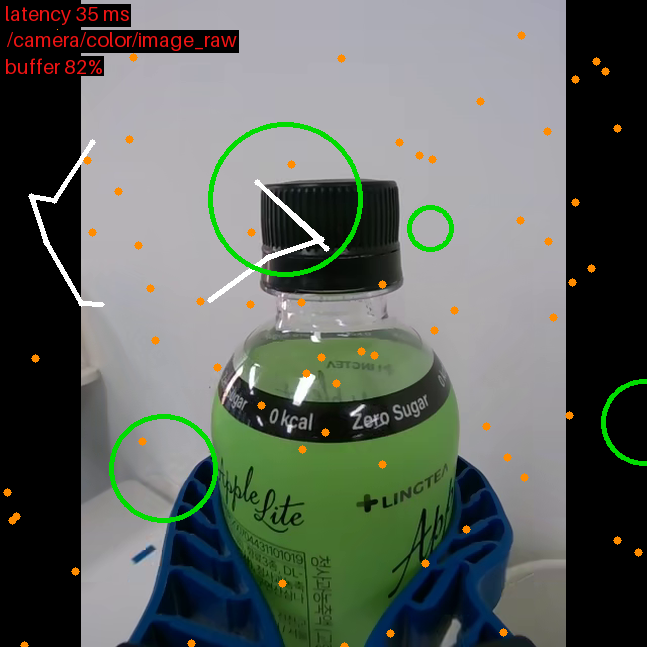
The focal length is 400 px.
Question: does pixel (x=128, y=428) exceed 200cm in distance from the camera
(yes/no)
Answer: No

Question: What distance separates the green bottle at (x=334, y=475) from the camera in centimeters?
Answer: Around 11.6cm

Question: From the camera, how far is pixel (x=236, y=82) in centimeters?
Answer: Around 39.3cm

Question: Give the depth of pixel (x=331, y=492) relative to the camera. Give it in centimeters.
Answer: Around 11.7cm

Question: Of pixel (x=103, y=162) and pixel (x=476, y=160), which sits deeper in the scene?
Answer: Pixel (x=103, y=162)

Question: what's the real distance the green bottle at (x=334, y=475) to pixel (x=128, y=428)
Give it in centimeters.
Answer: Around 87.9cm

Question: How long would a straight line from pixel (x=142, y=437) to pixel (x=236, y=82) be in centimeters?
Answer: Around 71.7cm

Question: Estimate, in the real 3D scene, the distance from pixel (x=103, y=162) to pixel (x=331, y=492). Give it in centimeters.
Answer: Around 64.1cm

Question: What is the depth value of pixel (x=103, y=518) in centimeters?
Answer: Around 76.5cm

